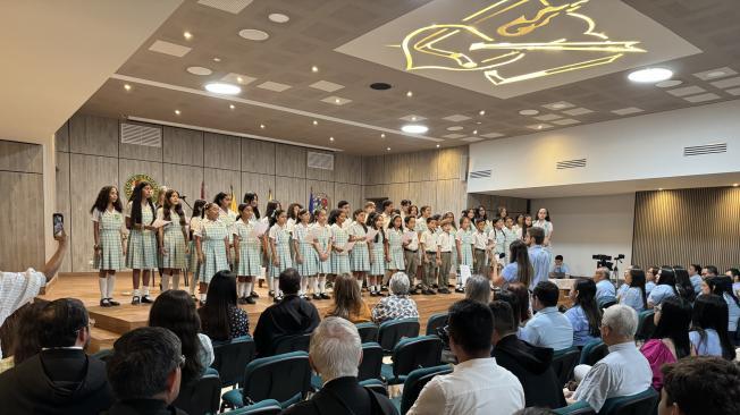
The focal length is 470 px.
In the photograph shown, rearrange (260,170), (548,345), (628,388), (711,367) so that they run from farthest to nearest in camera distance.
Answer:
(260,170) → (548,345) → (628,388) → (711,367)

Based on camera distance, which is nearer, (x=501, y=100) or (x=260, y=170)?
(x=501, y=100)

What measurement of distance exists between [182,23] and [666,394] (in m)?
5.84

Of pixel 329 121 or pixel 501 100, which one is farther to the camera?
pixel 329 121

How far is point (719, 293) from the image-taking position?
15.5ft

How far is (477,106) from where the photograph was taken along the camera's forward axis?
9266 millimetres

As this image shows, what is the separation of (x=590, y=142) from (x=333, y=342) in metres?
10.5

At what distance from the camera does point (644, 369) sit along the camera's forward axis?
214 cm

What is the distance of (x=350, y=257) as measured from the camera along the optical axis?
7.30 m

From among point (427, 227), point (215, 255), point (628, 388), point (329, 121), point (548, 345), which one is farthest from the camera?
point (329, 121)

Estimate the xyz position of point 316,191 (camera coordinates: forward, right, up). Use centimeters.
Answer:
(1424, -163, 50)

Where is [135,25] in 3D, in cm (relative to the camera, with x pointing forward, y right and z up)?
(365, -182, 141)

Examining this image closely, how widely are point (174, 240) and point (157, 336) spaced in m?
4.85

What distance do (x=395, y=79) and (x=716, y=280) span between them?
16.7 ft

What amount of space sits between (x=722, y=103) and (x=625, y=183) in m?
2.34

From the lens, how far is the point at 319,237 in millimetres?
6773

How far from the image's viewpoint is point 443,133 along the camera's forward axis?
11.8 metres

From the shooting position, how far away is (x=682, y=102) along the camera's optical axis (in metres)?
8.79

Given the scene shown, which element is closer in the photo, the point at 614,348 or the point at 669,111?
the point at 614,348

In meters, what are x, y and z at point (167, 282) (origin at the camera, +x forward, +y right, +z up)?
(5.93, -2.55, -0.95)

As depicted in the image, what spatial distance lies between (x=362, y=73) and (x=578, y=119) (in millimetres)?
5468

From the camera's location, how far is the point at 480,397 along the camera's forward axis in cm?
159

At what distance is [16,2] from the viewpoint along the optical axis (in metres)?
3.20
